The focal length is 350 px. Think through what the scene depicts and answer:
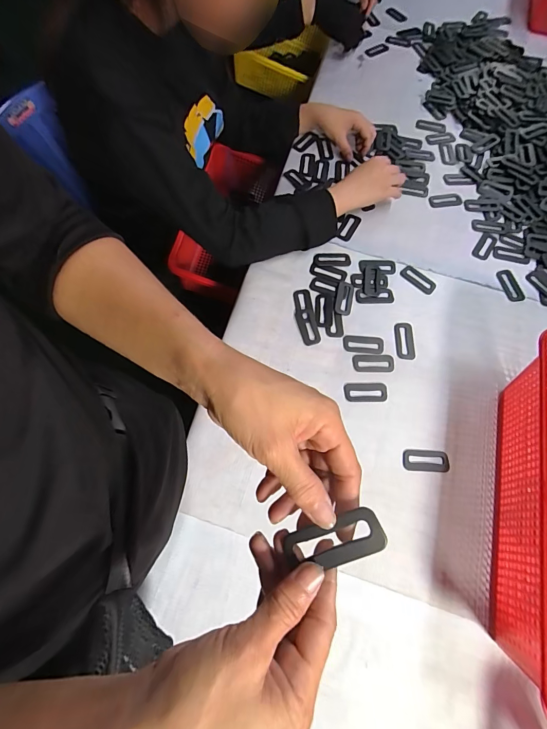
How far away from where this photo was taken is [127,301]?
0.769 ft

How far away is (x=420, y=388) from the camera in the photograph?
0.51 metres

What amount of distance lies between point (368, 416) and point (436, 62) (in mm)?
894

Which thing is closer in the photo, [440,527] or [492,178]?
[440,527]

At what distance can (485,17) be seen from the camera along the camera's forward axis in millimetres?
934

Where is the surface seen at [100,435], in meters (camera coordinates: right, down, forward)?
(-0.133, 0.054, 0.271)

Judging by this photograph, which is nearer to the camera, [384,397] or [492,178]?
[384,397]

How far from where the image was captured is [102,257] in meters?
0.25

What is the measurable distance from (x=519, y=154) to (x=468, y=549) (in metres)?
0.74

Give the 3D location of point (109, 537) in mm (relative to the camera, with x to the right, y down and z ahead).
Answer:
(-125, 132, 268)

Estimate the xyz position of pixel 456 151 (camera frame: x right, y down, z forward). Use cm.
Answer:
(37.8, -43.8, 72.5)

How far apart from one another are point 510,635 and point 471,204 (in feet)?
2.16

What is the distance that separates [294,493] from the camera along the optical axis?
19.8 cm

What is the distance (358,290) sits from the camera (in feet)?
1.86

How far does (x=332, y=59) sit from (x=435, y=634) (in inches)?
43.61

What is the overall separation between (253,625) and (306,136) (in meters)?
0.80

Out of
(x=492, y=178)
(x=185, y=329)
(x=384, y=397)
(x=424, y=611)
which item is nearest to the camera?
(x=185, y=329)

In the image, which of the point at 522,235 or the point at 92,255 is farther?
the point at 522,235

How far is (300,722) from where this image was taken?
0.17 meters

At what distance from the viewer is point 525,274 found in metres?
0.60

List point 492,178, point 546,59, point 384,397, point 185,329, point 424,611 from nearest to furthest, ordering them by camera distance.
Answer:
point 185,329 → point 424,611 → point 384,397 → point 492,178 → point 546,59

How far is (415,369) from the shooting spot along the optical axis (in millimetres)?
517

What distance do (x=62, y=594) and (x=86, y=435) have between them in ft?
0.35
